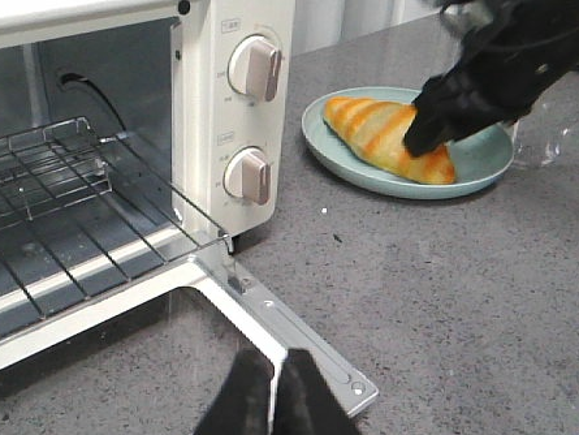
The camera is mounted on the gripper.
1. Depth estimate for the surface at (152, 414), please. No need to be exact. Say it as you would aloud.
fourteen inches
2. i need the depth for the surface at (11, 95)
No need to be exact. Say it as you would aloud.
eighteen inches
3. Seen from the camera, which is farther off, the surface at (34, 154) or the surface at (159, 231)?
the surface at (34, 154)
4. Kindly provide the distance between the surface at (11, 95) and the surface at (34, 154). No need to be exact. Say it as you would aloud.
two inches
